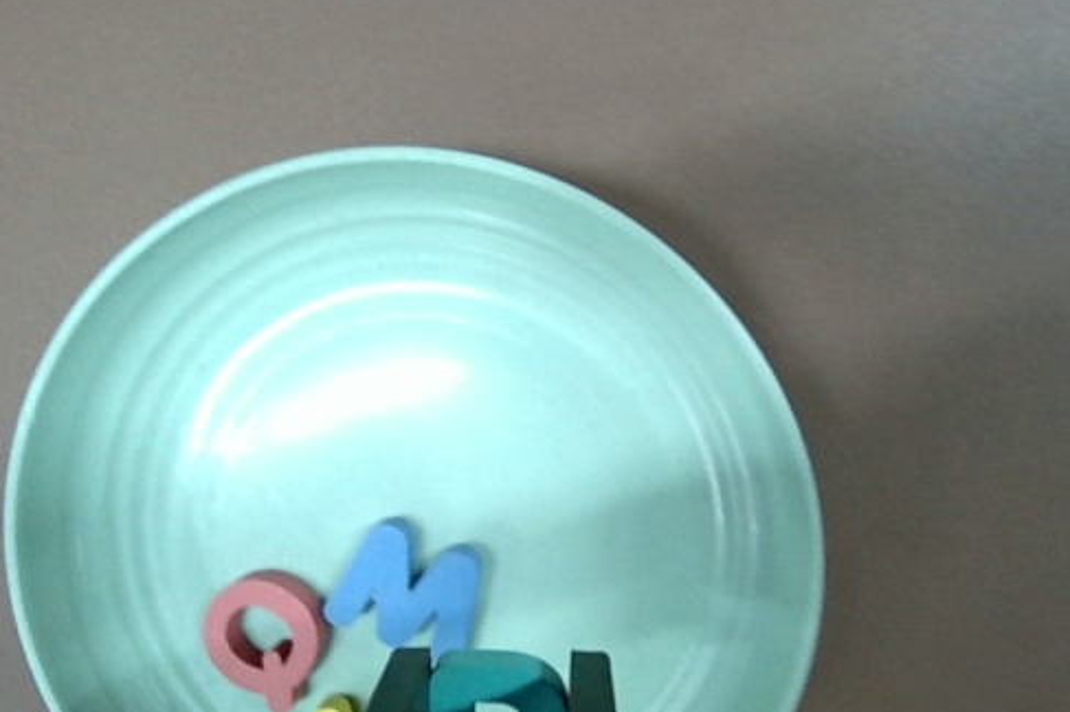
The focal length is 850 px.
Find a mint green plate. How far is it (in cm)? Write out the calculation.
Location: (361, 337)
Opposite edges: (12, 465), (809, 469)
Size in pixels = √((809 - 12)² + (469 - 465)²) = 797 px
Actual size ≈ 19.2 cm
Distance from the camera = focal length · actual size / size in pixels = 850 · 19.2 / 797 = 20.5 cm
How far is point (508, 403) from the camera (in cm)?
21.8
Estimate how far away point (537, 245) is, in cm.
20.2
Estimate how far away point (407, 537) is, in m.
0.222
